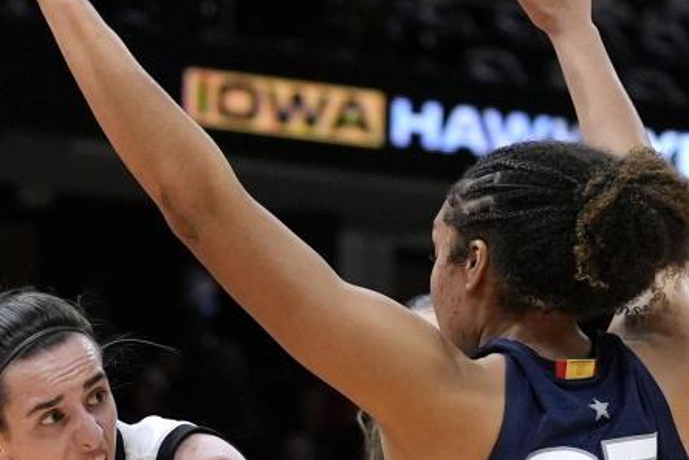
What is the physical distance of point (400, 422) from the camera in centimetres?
238

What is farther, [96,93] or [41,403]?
[41,403]

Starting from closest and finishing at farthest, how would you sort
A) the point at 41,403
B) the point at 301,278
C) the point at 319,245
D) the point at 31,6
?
1. the point at 301,278
2. the point at 41,403
3. the point at 31,6
4. the point at 319,245

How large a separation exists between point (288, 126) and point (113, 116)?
8.70m

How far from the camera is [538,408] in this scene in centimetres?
246

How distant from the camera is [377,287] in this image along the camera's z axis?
14688 millimetres

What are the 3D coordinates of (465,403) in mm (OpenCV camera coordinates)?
(140, 200, 2392)

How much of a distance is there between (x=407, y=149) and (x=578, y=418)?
8.99 meters

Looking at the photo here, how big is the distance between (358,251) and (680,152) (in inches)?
134

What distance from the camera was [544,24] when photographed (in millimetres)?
3124

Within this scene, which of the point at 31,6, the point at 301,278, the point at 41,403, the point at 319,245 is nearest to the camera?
the point at 301,278

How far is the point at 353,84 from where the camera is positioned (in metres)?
11.2

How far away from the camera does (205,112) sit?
1079 centimetres

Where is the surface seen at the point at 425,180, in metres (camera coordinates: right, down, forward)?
(0.46, -0.28, 11.84)

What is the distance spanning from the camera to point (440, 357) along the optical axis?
94.3 inches

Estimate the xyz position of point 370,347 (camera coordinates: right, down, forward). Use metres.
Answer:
(0.03, 0.13, 2.35)

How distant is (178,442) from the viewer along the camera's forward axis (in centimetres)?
309

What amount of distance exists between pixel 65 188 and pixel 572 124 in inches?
143

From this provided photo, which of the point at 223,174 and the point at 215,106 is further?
the point at 215,106

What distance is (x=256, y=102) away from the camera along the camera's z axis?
10.9 meters

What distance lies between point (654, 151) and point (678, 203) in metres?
0.16

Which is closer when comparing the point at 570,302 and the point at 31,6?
the point at 570,302

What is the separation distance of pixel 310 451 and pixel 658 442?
349 inches
